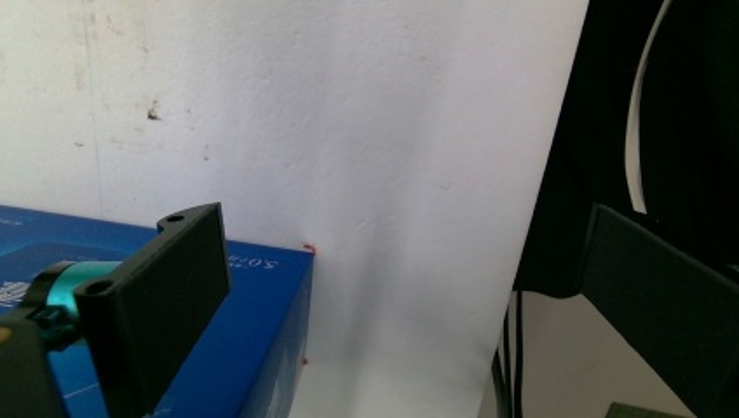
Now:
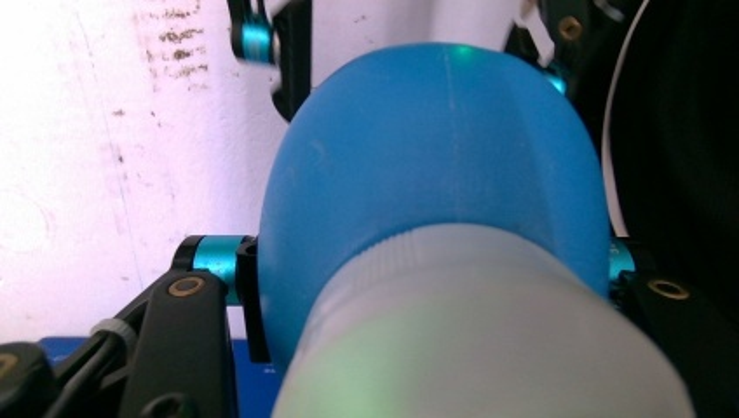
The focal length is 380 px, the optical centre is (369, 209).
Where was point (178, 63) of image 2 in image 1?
out of view
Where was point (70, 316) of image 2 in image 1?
[11, 181]
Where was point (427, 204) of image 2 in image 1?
out of view
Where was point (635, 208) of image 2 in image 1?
[657, 166]
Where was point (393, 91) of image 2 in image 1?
out of view
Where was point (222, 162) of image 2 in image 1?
[206, 17]
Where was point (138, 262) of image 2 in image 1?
[96, 126]
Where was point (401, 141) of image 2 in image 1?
out of view
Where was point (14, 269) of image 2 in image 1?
out of view
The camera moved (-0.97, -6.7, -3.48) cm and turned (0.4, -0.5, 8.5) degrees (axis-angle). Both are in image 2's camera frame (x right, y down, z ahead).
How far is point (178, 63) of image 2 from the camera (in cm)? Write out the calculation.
Match in image 1: out of view, so can't triangulate
Estimated depth: about 24.7 cm
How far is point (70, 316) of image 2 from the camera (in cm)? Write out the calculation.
Match in image 1: (11, 181)
Lens distortion: small
Corrected for the turn = (11, 181) rotated by (-0.4, 0.5, -8.5) degrees = (17, 236)
Disparity in y = 236 - 316 = -80 px
Pixels from centre = 236 - 209 = 27 px
Depth = (focal length * move down - pixels from centre * move ahead) / disparity = (380 * (-6.7) - 27 * (-3.48)) / (-80) = (-2546 - (-93.96)) / (-80) = -2452.04 / (-80) = 30.7 cm
